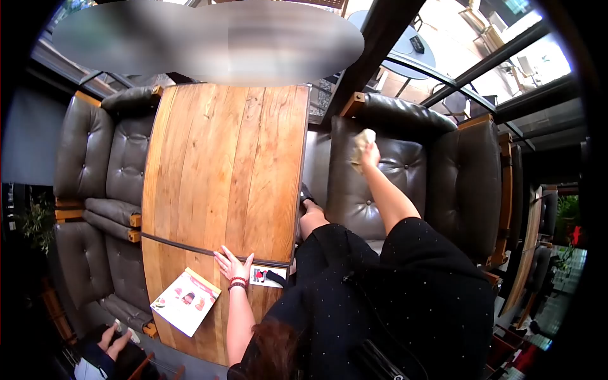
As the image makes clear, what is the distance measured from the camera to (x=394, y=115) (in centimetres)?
74.3

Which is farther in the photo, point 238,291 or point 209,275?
point 209,275

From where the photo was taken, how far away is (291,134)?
616 millimetres

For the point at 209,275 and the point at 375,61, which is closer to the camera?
the point at 375,61

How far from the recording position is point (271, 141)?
0.61m

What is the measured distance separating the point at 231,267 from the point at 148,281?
1.488ft

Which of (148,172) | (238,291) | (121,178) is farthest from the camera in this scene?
(121,178)

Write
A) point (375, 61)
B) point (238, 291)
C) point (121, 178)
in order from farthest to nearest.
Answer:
point (121, 178) → point (375, 61) → point (238, 291)

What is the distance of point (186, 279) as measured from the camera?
0.54 meters

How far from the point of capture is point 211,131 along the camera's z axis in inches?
23.73

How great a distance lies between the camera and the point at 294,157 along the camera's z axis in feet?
2.01

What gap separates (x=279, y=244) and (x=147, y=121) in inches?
43.02

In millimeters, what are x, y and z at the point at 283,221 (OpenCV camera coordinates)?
(-38, 107, 604)

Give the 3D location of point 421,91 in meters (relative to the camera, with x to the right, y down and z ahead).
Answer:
(1.298, -0.995, 1.527)

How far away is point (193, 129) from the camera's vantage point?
23.63 inches

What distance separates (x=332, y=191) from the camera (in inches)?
34.72

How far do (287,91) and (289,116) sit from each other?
0.10 m

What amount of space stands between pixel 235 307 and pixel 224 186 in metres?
0.37

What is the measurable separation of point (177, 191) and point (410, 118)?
1.01 m

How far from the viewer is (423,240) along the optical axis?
0.22 metres

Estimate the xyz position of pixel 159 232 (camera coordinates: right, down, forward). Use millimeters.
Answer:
(-509, 168, 580)

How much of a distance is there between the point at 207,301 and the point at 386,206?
60.8 cm

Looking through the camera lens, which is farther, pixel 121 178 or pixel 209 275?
pixel 121 178
